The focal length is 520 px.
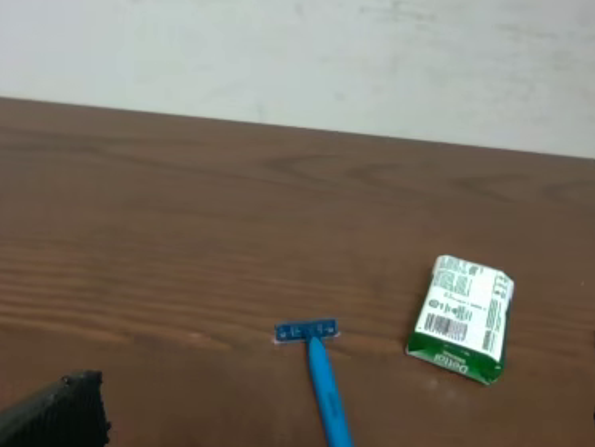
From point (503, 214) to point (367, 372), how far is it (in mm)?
248

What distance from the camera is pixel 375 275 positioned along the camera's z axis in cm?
39.5

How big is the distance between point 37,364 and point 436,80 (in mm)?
474

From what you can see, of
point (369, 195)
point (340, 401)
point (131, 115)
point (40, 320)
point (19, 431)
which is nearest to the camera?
point (19, 431)

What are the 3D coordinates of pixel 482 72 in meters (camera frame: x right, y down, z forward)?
(0.211, -0.171, 0.568)

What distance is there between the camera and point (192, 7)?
0.56 meters

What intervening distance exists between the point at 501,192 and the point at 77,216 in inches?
15.69

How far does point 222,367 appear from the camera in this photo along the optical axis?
313mm

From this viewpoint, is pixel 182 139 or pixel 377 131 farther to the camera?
pixel 377 131

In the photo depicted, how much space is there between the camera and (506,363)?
32.6cm

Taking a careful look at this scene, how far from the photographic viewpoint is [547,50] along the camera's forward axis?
0.55 meters

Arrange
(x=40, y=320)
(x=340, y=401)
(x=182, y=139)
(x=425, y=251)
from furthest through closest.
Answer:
(x=182, y=139) > (x=425, y=251) > (x=40, y=320) > (x=340, y=401)

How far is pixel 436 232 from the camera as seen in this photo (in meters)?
0.45

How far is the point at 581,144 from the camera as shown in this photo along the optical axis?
1.992ft

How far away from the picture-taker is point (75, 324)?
1.104 feet

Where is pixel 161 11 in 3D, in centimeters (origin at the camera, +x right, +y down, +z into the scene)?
(-14.4, -22.6, 56.1)

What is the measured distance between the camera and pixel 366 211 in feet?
1.55

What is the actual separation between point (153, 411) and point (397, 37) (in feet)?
1.46

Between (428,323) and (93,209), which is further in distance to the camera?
(93,209)

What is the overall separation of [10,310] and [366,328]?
0.23m

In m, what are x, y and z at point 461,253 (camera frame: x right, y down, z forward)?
(0.139, 0.025, 0.427)

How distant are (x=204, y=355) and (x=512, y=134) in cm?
46.5

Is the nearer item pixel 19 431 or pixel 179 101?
pixel 19 431
